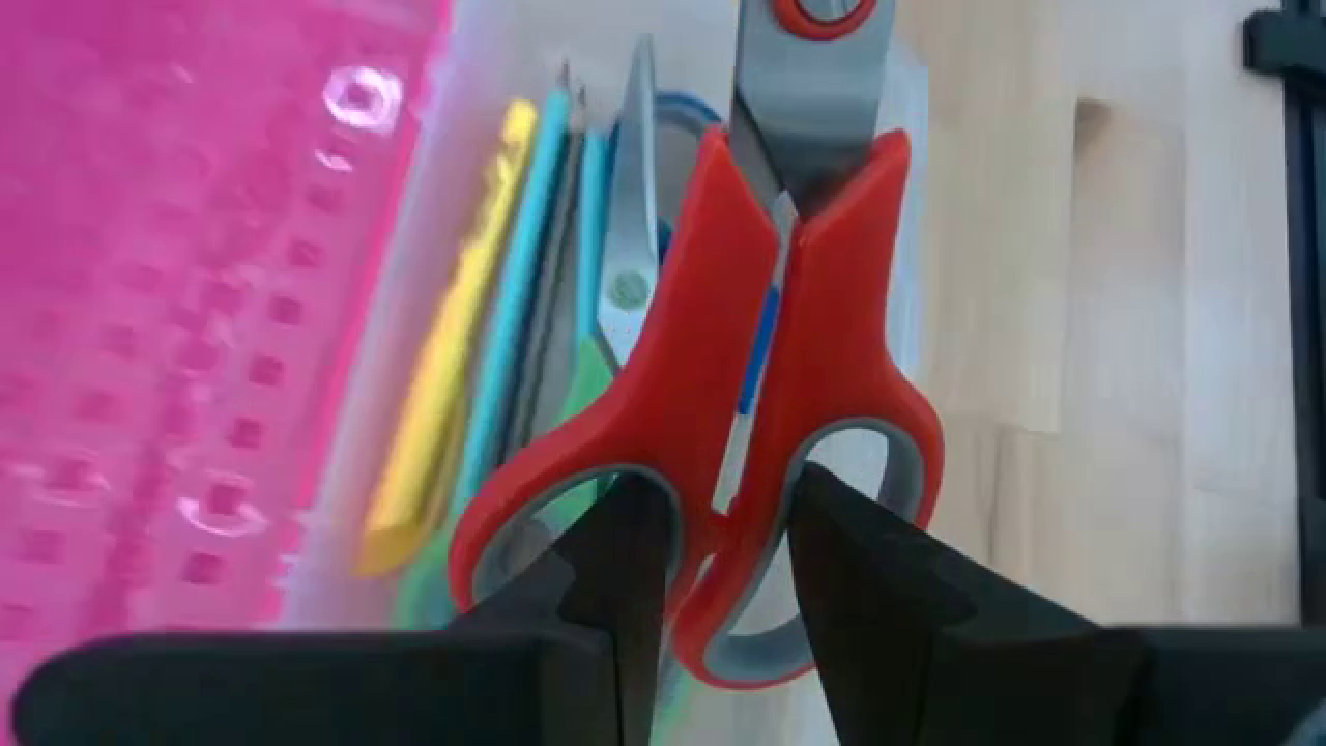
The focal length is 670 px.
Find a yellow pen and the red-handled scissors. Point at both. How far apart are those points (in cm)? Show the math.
Yellow pen: pixel (411, 496), depth ≈ 16.3 cm
Red-handled scissors: pixel (802, 144), depth ≈ 8.1 cm
Difference across the image ≈ 9.7 cm
Depth difference = 16.3 − 8.1 = 8.2 cm
Total distance = √(difference across the image² + depth difference²) = √(9.7² + 8.2²) = 12.7 cm
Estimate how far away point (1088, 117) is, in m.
0.243
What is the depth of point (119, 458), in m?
0.164
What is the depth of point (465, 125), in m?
0.185
